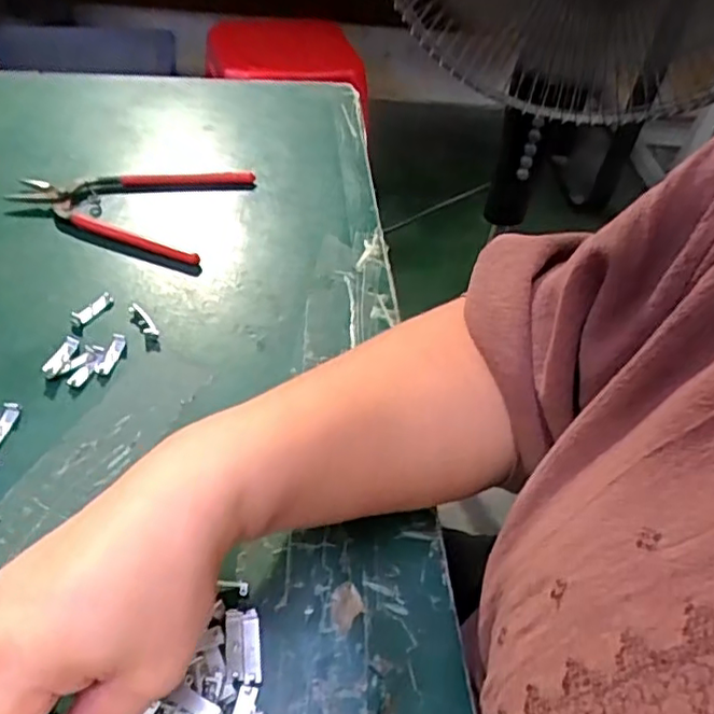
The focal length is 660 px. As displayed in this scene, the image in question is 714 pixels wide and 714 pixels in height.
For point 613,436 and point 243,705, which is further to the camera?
point 243,705

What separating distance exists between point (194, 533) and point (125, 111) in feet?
1.522

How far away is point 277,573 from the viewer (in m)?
0.295

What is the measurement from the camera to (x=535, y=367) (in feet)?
0.949

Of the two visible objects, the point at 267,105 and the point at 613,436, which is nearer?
the point at 613,436

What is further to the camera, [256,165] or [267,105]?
[267,105]

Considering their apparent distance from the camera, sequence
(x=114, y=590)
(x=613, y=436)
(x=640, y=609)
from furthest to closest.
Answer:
1. (x=613, y=436)
2. (x=114, y=590)
3. (x=640, y=609)

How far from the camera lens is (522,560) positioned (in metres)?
0.234

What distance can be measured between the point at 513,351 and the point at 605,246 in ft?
0.232

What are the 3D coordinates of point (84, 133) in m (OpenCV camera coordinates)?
(-0.221, -0.181, 0.534)

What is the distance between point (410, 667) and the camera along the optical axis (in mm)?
272

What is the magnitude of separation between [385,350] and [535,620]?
5.25 inches

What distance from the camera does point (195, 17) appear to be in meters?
1.677

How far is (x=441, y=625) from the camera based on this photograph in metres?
0.286

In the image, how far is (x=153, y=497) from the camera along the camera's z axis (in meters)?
0.217

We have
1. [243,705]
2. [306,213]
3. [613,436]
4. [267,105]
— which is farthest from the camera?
[267,105]

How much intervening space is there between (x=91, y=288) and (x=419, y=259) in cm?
130.1

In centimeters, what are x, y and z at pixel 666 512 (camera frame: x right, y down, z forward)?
(8.7, 4.4, 18.6)

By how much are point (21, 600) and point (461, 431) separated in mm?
179

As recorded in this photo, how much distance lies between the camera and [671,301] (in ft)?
0.729

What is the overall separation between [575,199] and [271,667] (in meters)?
1.903

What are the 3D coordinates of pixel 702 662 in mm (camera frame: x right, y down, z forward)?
(85, 75, 162)

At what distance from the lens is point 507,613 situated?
22.7cm
